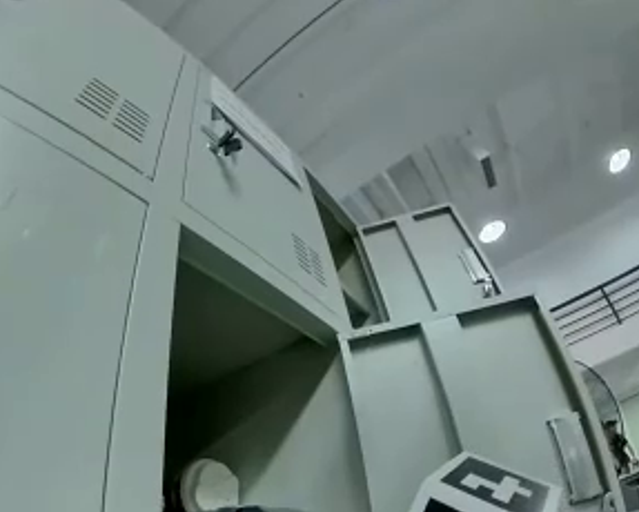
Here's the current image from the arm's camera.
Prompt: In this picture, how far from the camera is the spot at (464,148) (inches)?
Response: The spot at (464,148) sits about 188.2 inches away.

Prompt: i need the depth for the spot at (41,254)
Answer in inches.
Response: It's roughly 5.3 inches from the lens.

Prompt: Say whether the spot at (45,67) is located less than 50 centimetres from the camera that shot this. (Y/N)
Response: Y

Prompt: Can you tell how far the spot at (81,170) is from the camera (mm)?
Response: The depth is 191 millimetres.

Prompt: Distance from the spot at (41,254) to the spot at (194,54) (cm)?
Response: 166.2 centimetres

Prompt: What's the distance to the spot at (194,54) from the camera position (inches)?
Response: It's roughly 56.8 inches from the lens.

